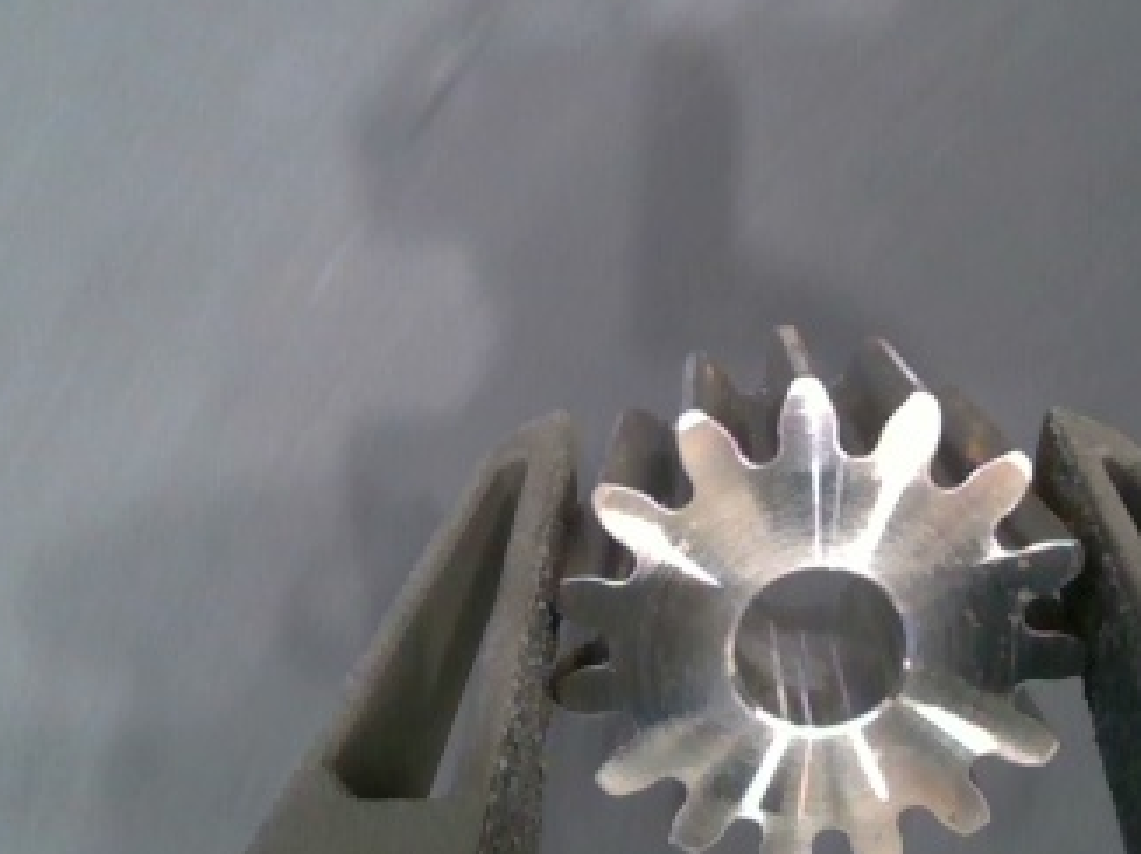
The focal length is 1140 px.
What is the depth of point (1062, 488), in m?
0.111
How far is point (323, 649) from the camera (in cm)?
21.8
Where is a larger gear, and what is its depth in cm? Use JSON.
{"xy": [827, 603], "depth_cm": 10.3}
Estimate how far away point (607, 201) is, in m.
0.193
